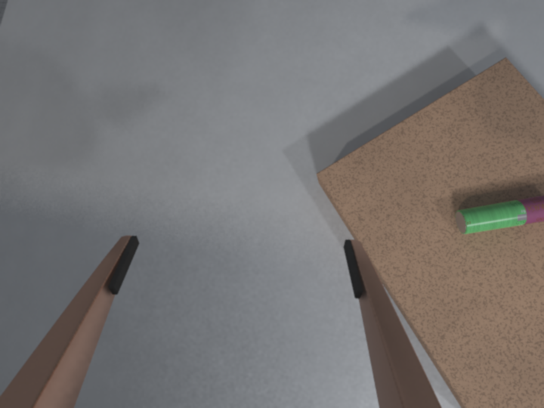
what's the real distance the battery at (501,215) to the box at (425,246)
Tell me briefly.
Around 5.5 cm.
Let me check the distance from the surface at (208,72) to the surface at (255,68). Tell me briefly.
5.4 cm or so.
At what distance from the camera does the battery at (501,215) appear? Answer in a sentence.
The depth is 22.2 cm.
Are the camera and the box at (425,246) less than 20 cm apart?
Nope.
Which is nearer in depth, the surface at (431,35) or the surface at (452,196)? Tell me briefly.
Should be the surface at (452,196).
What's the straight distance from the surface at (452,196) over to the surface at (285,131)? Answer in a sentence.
The distance is about 16.7 cm.
